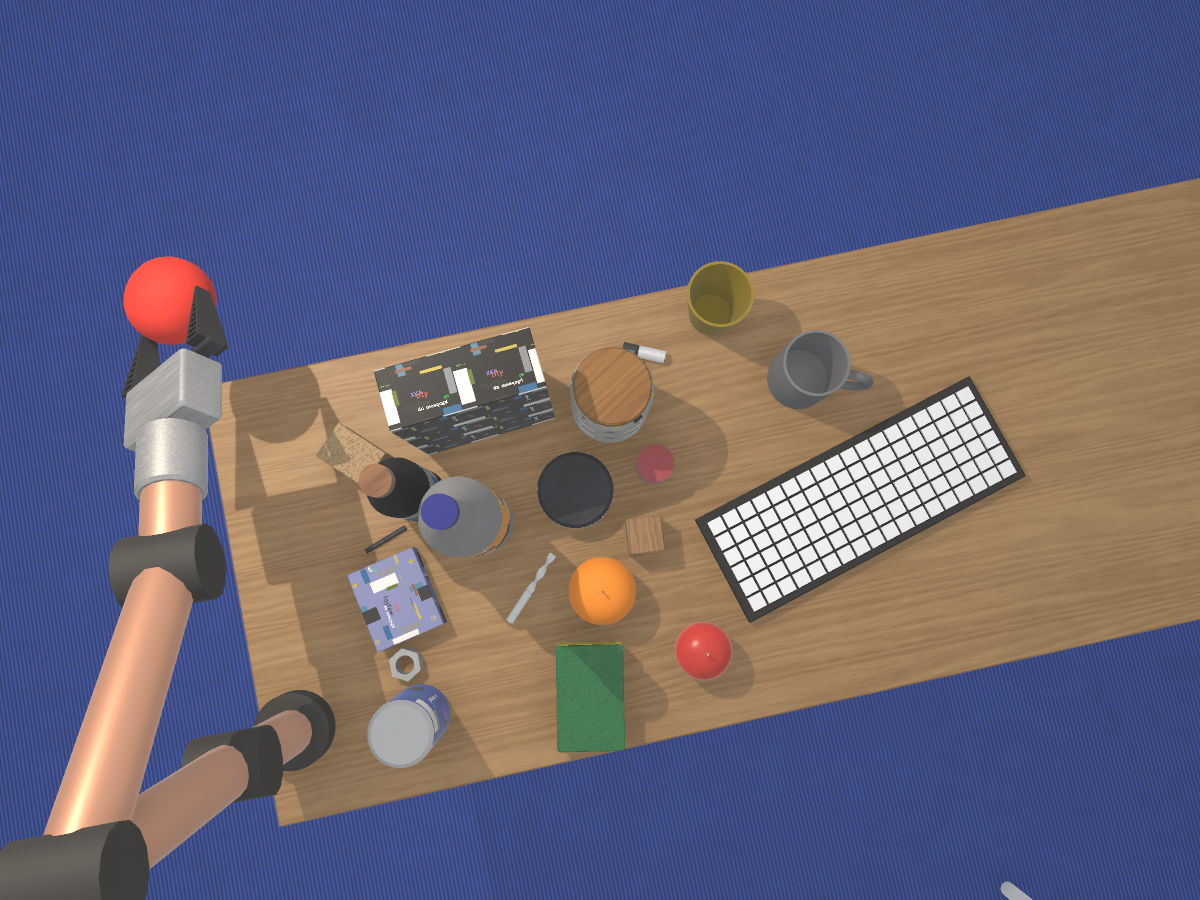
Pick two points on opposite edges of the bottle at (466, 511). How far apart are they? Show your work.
Real size ≈ 7.3 cm
Opposite edges: (466, 477), (466, 556)
Apparent size = 556 - 477 = 79 px
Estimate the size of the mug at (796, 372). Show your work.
Real size ≈ 9.3 cm
Opposite edges: (767, 382), (849, 356)
Apparent size = √((849 - 767)² + (382 - 356)²) = 86 px
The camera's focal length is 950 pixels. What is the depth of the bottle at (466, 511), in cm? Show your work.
Distance from the camera = focal length · real size / apparent size = 950 · 7.3 / 79 = 87.8 cm
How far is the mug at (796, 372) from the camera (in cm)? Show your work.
Distance from the camera = focal length · real size / apparent size = 950 · 9.3 / 86 = 102.7 cm
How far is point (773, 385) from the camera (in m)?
1.08
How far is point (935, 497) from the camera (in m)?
1.08
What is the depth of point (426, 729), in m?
0.94
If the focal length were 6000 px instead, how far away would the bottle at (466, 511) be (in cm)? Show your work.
Distance from the camera = focal length · real size / apparent size = 6000 · 7.3 / 79 = 554.4 cm
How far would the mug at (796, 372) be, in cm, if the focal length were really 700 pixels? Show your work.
Distance from the camera = focal length · real size / apparent size = 700 · 9.3 / 86 = 75.7 cm
